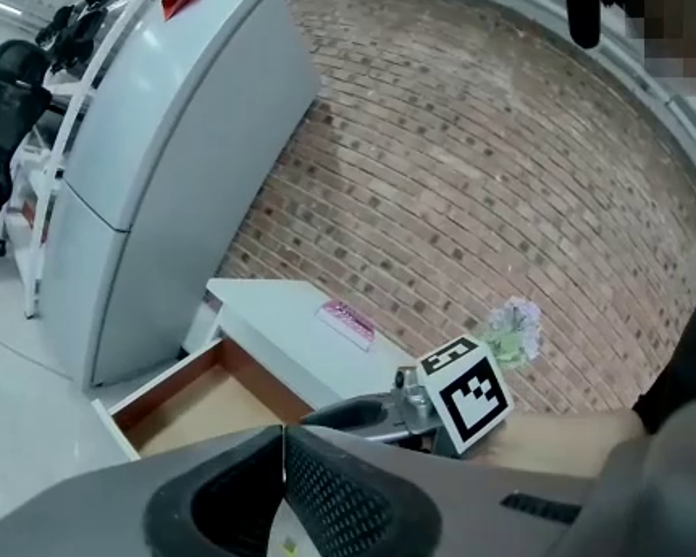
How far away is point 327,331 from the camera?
58.3cm

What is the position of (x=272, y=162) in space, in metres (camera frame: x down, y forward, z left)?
(-0.507, 0.974, 0.302)

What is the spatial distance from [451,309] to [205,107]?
1065mm

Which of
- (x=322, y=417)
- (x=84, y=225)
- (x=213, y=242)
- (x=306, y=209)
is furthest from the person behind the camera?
(x=306, y=209)

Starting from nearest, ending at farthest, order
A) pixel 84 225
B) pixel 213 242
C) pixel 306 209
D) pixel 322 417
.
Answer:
1. pixel 322 417
2. pixel 84 225
3. pixel 213 242
4. pixel 306 209

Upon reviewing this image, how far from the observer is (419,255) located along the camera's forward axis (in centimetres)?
98.3

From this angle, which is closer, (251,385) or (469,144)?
(251,385)

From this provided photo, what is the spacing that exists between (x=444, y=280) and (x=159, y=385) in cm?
98.5

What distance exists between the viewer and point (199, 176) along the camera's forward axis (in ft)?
2.15

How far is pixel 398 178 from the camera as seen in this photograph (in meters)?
0.99

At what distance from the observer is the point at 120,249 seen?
0.50m

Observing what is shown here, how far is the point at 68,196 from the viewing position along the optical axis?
1.614 feet

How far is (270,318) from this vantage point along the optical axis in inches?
17.65

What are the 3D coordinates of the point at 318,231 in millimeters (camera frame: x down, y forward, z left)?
(-200, 1033, 118)

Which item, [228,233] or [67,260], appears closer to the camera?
[67,260]

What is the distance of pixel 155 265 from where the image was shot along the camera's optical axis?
0.66 meters

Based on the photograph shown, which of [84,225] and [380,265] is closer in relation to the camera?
[84,225]

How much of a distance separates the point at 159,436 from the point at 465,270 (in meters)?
1.10

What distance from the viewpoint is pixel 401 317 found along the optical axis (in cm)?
98.8

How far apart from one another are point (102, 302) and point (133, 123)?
542 mm

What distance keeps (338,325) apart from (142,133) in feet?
2.38

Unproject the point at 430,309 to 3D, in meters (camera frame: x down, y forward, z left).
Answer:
(0.116, 0.974, -0.326)

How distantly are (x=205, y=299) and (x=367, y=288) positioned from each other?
30.89 inches
